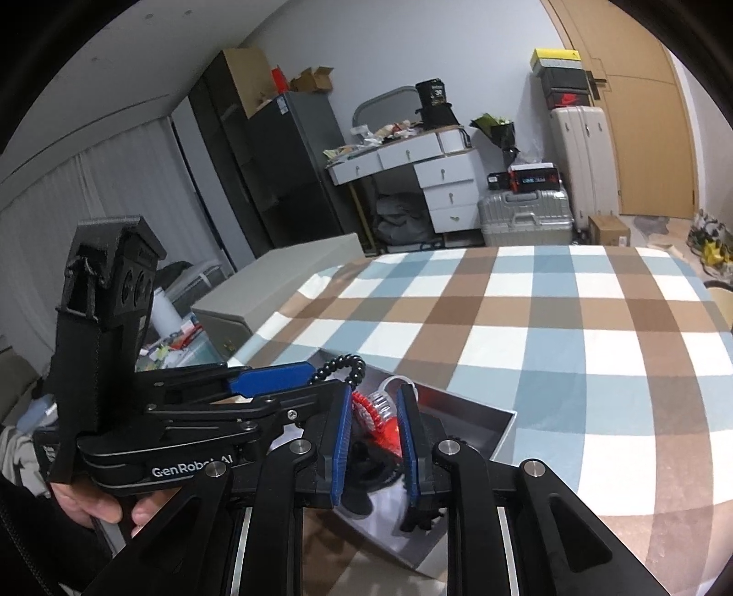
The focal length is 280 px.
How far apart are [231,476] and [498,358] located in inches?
9.77

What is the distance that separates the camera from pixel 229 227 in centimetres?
267.7

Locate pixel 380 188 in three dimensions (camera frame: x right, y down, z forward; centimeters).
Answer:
(5.0, -105.0, 210.9)

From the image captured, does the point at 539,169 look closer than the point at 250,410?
No

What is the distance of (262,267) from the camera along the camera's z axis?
742mm

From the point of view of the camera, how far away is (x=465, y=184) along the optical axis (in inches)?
55.96

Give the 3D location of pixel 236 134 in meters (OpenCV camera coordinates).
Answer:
(-1.226, -1.634, 1.896)

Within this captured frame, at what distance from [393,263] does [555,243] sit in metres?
1.035

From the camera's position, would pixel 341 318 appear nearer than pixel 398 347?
No

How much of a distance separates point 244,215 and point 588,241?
2.841 meters

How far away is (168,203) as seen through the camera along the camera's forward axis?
7.844 feet

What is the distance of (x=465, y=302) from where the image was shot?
351mm

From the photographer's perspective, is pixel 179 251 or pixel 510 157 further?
pixel 179 251

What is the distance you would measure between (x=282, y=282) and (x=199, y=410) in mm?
464

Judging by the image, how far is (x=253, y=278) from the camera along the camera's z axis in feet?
2.193

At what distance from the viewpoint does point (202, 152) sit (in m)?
2.169

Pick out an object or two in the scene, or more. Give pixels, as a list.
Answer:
- red-and-clear bracelet (374, 413)

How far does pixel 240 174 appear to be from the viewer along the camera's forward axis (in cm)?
217.4
